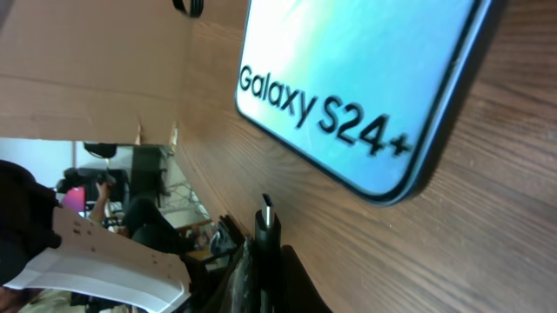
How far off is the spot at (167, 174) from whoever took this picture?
358.7 cm or so.
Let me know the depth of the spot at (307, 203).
40.2 cm, roughly.
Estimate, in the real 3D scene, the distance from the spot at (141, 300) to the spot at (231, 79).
Looks like 43.5 cm.
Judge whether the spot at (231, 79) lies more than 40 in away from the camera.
No.
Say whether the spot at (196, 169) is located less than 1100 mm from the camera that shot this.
Yes.
